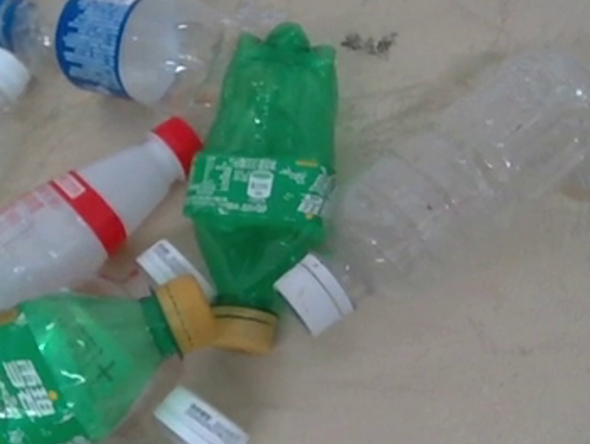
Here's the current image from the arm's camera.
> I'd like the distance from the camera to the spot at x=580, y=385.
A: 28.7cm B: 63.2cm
A
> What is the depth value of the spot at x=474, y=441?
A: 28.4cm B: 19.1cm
A
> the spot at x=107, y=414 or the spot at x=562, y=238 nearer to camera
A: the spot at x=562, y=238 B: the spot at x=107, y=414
B
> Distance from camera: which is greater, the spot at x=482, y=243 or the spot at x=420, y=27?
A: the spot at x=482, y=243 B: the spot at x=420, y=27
B
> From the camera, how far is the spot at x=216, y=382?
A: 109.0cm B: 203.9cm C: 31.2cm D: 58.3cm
C
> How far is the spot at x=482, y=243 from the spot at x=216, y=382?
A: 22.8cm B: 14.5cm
B
